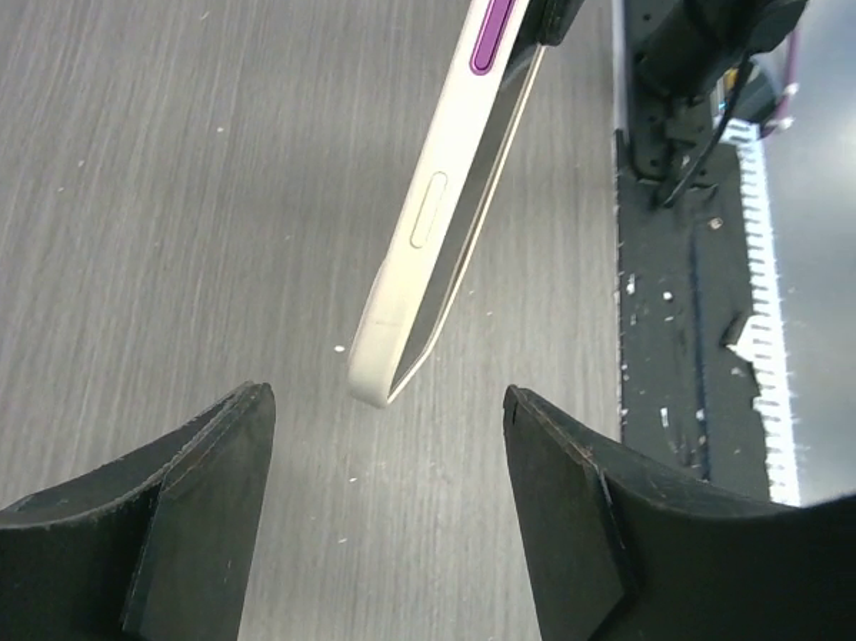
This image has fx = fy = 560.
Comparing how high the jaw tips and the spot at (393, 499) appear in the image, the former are higher.
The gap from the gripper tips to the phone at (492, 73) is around 3.2 in.
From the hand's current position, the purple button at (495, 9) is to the right.
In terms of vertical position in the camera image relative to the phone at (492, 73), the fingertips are further down.
